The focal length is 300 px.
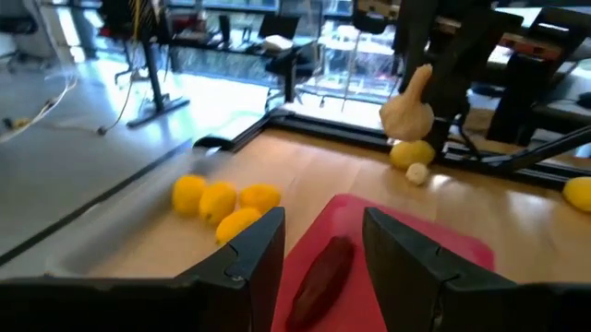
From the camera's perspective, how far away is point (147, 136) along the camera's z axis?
2437 millimetres

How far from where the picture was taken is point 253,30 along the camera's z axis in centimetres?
209.6

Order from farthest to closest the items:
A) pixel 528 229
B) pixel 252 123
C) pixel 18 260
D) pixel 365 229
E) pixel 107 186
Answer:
1. pixel 107 186
2. pixel 18 260
3. pixel 252 123
4. pixel 528 229
5. pixel 365 229

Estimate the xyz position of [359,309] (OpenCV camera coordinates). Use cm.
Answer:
(6.7, 15.3, 32.4)

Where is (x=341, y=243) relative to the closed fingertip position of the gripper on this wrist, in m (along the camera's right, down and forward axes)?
(0.041, 0.071, 0.249)

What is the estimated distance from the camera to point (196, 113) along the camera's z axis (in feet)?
9.429

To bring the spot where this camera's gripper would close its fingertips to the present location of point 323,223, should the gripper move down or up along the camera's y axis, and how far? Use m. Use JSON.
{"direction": "down", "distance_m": 0.049}

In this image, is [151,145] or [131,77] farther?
[131,77]

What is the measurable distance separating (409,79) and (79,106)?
3502mm

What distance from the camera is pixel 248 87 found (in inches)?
139.44

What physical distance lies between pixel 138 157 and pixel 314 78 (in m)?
1.896

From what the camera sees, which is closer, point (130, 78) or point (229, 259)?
point (229, 259)

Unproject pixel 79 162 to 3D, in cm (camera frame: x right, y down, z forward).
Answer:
(-153.4, -4.1, 208.1)

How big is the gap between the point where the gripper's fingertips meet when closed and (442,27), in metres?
0.234

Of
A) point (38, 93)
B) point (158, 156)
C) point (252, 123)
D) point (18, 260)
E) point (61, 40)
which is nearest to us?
point (252, 123)

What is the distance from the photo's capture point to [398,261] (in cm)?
7.6

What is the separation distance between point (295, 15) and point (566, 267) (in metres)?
2.202

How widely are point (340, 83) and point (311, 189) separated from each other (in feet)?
9.344

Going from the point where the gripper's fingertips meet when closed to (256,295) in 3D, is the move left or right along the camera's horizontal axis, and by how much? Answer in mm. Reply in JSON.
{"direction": "left", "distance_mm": 19}

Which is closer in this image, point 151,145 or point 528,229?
point 528,229

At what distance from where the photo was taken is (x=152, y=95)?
2996 mm

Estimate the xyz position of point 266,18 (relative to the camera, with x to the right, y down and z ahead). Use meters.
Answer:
(-0.230, -1.079, 2.143)

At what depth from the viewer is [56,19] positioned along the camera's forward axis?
329.2cm

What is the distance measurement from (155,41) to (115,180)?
960mm

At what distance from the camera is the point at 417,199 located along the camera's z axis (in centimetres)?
49.4

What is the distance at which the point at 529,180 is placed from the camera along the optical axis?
0.543 m

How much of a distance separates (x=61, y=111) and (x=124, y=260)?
3.226 metres
